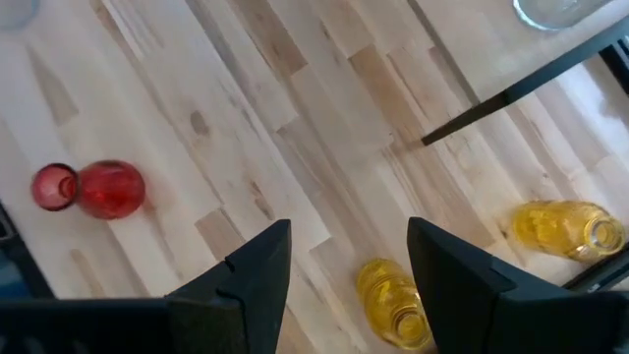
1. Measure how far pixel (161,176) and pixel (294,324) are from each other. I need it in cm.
24.0 centimetres.
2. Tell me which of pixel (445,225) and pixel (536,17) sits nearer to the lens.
Pixel (536,17).
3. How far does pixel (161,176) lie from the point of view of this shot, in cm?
38.6 centimetres.
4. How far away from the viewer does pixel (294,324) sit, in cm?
37.8 centimetres.
